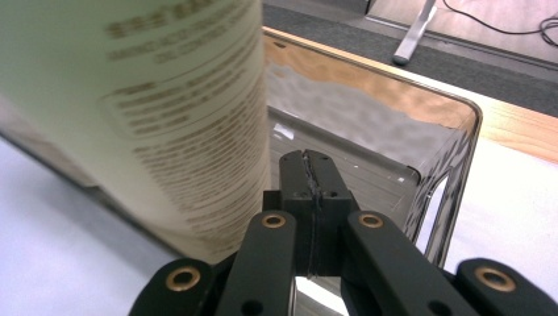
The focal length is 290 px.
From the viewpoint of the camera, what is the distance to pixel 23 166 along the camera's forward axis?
0.763 ft

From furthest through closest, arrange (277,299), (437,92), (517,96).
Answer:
(517,96) > (437,92) > (277,299)

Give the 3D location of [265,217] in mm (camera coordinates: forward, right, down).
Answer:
(76, -3, 16)

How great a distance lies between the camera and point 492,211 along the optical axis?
0.206 metres

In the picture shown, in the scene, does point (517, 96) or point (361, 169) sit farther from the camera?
point (517, 96)

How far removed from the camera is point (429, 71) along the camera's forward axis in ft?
4.026

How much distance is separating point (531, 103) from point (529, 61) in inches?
10.72

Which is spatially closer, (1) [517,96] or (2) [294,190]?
(2) [294,190]

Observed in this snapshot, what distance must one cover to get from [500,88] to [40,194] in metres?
1.488

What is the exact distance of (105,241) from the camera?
7.75 inches

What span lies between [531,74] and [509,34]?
284mm

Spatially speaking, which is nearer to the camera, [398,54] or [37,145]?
[37,145]

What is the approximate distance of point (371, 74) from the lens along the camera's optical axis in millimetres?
184

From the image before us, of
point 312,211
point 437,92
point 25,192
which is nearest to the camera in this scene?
point 312,211

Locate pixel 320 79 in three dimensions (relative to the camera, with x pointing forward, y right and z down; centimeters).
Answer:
(20.8, 3.1, -5.8)

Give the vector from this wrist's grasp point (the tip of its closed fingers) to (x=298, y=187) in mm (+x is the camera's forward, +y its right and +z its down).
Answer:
(-22, -3, 1)

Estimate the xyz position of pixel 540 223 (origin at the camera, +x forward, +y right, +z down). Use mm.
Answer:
(201, 186, 46)

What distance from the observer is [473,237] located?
19.6 centimetres

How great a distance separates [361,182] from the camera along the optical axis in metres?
0.221

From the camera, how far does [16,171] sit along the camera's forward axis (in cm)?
23.0

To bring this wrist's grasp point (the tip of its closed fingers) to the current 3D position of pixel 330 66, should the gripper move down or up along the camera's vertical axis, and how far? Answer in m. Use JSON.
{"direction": "up", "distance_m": 0.071}

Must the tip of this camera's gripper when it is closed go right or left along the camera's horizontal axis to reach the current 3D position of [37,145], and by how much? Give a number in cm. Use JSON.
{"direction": "left", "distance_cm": 13.7}

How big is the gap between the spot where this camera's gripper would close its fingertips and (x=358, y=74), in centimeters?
10.9

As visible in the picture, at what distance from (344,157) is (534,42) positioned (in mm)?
1664

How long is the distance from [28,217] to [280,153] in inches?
7.64

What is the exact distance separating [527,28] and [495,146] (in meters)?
1.665

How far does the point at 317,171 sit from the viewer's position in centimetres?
10.0
